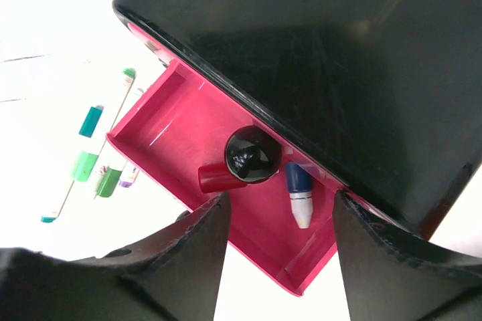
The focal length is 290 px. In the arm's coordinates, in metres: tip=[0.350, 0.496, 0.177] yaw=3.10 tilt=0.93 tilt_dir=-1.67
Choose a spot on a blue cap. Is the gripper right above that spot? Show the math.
Blue cap: pixel (95, 112)
Spot straight below the gripper: (275, 190)
Error right in the picture ~ -0.181 m
Error up in the picture ~ 0.078 m
Picture right, in the arm's axes = (cos(yaw), sin(yaw)) = (cos(3.10), sin(3.10)) = (-0.999, 0.042)
Picture up, in the arm's axes = (-sin(yaw), cos(yaw)) = (-0.042, -0.999)
Move = error right * picture right + error up * picture up = -0.181 * (-0.999, 0.042) + 0.078 * (-0.042, -0.999) = (0.178, -0.086) m
Target = tip + move = (0.350, 0.496) + (0.178, -0.086) = (0.528, 0.410) m
Length of the move = sqrt(0.178**2 + (-0.086)**2) = 0.198 m
Lined up (within 0.02 m)? 0.198 >= 0.02, so no
